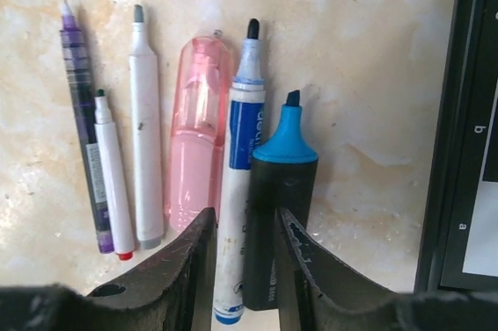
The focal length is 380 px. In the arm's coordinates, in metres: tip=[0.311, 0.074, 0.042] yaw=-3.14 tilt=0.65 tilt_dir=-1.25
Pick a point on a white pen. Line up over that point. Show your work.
White pen: at (122, 233)
Spot straight below the gripper: (251, 207)
Error right in the picture ~ -0.069 m
Error up in the picture ~ -0.025 m
Picture right, in the arm's axes = (cos(yaw), sin(yaw)) = (cos(-3.14), sin(-3.14)) = (-1.000, -0.002)
Picture up, in the arm's axes = (-sin(yaw), cos(yaw)) = (0.002, -1.000)
Move = error right * picture right + error up * picture up = -0.069 * (-1.000, -0.002) + (-0.025) * (0.002, -1.000) = (0.069, 0.025) m
New position = tip + move = (0.311, 0.074) + (0.069, 0.025) = (0.380, 0.099) m
Length of the move = sqrt(0.069**2 + 0.025**2) = 0.073 m
Lined up before moving (within 0.02 m)? 0.073 >= 0.02, so no
